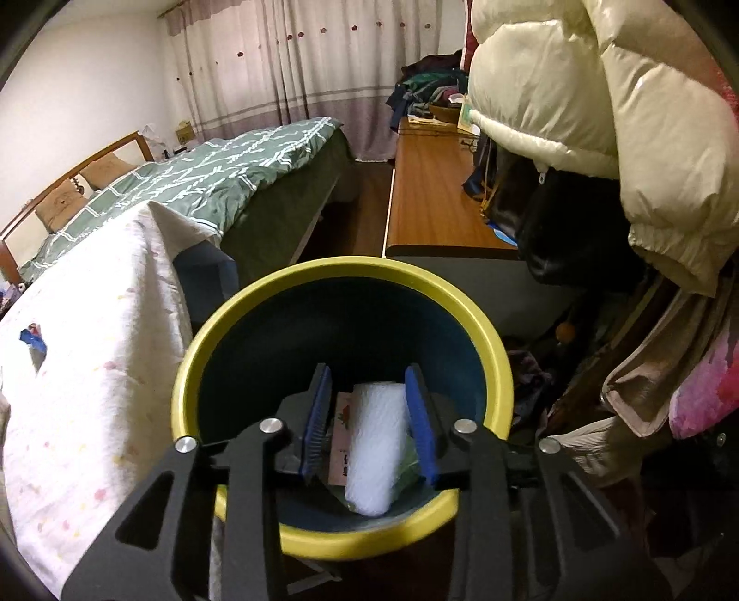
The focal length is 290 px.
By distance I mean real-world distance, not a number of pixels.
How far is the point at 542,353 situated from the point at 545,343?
0.03 meters

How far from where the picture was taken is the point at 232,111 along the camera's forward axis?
2.26m

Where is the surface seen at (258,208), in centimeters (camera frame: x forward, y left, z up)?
(85.4, 35.5, 31.0)

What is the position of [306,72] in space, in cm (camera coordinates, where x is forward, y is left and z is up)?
(199.9, 57.0, 217.8)

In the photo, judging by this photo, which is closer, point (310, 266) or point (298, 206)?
point (310, 266)

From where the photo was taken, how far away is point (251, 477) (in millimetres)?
55

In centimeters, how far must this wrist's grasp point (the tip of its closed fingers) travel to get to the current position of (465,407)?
10.6

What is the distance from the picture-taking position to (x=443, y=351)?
0.24 m

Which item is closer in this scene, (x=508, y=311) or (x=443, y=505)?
(x=443, y=505)

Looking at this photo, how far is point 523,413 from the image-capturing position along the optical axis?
448 mm

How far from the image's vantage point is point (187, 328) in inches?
10.70

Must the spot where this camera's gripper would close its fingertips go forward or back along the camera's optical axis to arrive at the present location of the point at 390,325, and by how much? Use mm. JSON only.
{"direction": "forward", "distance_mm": 143}

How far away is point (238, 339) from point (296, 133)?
152.9 cm

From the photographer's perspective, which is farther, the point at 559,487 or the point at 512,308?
the point at 512,308

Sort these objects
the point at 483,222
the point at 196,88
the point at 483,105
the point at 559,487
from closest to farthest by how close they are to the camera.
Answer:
the point at 559,487
the point at 483,105
the point at 483,222
the point at 196,88

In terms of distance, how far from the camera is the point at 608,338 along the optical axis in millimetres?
296

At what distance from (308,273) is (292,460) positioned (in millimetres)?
200

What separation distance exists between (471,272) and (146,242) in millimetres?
509

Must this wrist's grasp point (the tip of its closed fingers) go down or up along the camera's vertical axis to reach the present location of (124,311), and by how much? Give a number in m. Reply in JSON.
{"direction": "up", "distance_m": 0.029}

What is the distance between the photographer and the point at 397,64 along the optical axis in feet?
6.19

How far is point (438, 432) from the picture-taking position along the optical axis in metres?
0.08

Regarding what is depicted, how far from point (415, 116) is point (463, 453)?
192.3 cm

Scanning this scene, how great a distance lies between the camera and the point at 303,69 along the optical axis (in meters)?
1.97

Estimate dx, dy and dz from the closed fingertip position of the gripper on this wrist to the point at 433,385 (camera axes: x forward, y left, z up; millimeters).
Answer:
(128, -63, -42)

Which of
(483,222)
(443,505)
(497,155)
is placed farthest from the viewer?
(483,222)

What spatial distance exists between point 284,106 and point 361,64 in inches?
34.13

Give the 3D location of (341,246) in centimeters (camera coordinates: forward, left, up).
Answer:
(162.4, 14.8, 32.6)
